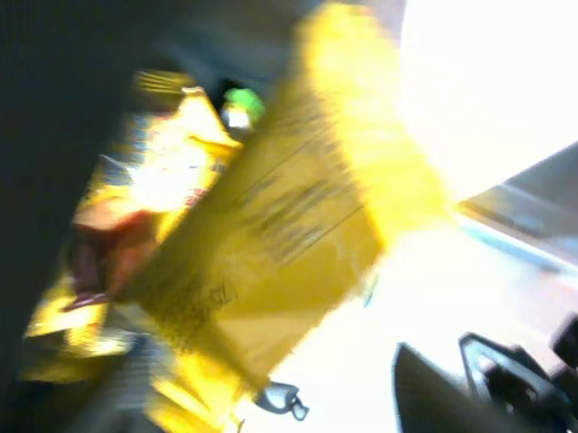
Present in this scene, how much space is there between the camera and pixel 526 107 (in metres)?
0.76

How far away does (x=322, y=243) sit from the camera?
94 mm

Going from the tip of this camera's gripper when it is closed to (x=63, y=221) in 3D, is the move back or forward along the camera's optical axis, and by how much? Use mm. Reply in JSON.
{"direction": "back", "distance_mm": 37}

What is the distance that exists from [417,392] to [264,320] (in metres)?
0.04

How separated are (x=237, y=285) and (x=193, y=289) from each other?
0.48 inches

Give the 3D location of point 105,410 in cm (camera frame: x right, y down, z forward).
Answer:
(-3.4, 3.6, 7.0)

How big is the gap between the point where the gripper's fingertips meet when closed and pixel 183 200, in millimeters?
93

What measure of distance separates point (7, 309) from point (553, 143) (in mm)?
1011

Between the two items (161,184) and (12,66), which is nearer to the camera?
(12,66)

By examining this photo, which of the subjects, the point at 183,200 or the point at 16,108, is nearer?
the point at 16,108

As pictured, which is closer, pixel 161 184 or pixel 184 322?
pixel 184 322

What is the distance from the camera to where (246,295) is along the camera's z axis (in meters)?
0.10

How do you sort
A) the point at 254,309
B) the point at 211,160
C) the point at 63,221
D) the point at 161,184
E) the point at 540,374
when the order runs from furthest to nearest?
1. the point at 540,374
2. the point at 211,160
3. the point at 161,184
4. the point at 254,309
5. the point at 63,221

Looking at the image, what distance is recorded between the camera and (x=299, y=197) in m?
0.10

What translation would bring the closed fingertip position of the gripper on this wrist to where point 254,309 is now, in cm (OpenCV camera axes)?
(-0.2, -1.1, 0.1)

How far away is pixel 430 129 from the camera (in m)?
1.13

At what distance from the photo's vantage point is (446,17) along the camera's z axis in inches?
23.54

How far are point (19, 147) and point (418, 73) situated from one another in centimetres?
87.7

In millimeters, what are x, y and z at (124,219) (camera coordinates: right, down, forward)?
(-62, 1, 145)

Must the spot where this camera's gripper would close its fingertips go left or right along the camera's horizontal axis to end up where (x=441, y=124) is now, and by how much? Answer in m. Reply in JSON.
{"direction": "right", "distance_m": 0.404}

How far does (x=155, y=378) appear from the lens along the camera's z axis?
102mm

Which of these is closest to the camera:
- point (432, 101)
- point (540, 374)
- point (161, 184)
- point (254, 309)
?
point (254, 309)

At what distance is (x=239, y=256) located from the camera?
97mm

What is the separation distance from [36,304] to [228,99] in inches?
6.32

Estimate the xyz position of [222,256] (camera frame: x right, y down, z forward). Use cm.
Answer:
(-1.7, 1.0, 9.8)

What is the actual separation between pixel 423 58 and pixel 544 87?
0.687 ft

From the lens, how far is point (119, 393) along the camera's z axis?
7.6 centimetres
